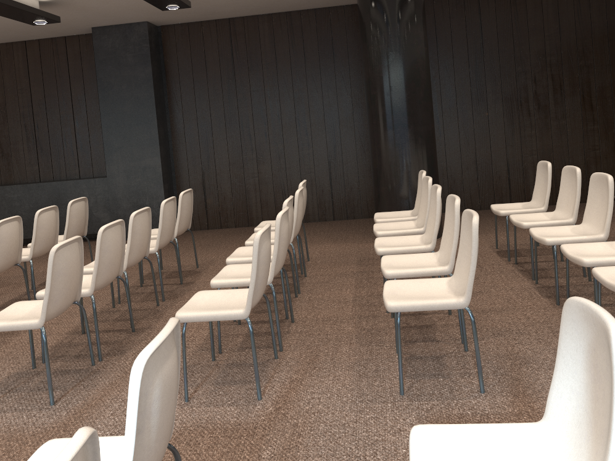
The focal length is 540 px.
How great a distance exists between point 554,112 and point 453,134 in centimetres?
145

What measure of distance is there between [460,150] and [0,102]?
7.11m

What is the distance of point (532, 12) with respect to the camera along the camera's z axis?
7280 mm

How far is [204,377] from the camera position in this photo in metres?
3.44

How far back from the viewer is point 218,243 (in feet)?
23.9

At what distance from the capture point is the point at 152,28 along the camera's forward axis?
7593 millimetres

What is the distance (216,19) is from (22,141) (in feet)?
11.9

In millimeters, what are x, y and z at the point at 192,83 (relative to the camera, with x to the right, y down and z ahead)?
(-1744, -2211, 7920)

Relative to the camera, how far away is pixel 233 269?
4014mm

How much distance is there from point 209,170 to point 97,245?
14.9ft

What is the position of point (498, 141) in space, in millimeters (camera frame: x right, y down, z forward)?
(2753, -1281, 7688)

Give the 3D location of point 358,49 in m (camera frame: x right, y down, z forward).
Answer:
(0.74, -2.62, 7.60)

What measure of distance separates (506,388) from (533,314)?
111 centimetres

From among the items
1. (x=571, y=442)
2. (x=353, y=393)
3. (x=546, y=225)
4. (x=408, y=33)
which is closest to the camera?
(x=571, y=442)

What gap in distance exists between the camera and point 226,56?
25.6 ft

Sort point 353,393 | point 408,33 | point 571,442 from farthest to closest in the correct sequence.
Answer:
1. point 408,33
2. point 353,393
3. point 571,442

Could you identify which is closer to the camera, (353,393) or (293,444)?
(293,444)

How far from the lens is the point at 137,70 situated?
756 cm

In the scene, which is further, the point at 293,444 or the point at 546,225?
the point at 546,225

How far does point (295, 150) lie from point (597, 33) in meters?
4.59

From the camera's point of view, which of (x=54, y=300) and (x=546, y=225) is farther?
(x=546, y=225)

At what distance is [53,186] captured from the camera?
26.5ft

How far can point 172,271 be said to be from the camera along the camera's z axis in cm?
602
